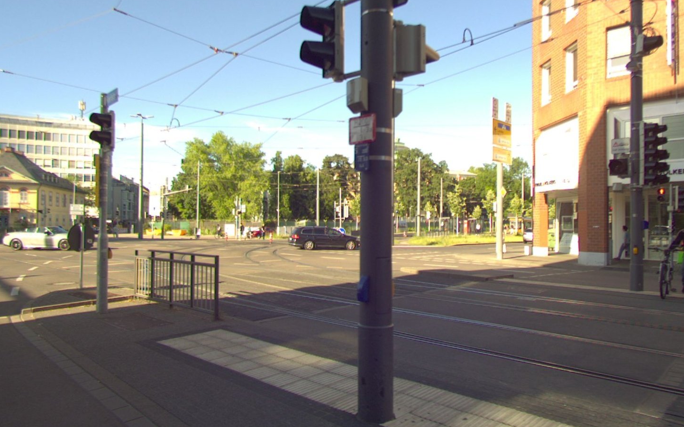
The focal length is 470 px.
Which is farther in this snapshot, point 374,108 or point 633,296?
point 633,296

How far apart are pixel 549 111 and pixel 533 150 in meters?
3.44

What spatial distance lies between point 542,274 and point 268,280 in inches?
360

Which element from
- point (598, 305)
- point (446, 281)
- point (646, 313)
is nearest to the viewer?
point (646, 313)

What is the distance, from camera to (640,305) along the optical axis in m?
8.76

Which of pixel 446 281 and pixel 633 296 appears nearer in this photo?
pixel 633 296

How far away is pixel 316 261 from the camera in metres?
20.3

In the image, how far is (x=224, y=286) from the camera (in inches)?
458

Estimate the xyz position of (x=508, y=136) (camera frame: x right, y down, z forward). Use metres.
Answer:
(8.08, -3.64, 22.66)

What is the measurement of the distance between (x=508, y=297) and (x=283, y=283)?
216 inches

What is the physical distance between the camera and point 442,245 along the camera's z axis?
39.0 m

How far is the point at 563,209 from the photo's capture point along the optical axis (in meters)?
28.2

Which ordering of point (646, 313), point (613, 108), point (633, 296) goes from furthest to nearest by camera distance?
point (613, 108) > point (633, 296) > point (646, 313)

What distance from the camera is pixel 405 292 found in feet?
34.6

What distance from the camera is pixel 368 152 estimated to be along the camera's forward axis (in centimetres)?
338

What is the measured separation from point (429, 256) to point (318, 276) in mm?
13290

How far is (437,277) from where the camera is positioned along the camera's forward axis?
13307 mm

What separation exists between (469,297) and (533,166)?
19.0m

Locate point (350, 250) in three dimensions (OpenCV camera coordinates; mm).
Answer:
(541, 2307, 30028)

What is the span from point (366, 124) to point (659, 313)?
7492 millimetres

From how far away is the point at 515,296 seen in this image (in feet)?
32.7

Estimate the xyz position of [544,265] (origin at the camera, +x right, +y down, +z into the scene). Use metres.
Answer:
(8.81, 2.21, 20.23)
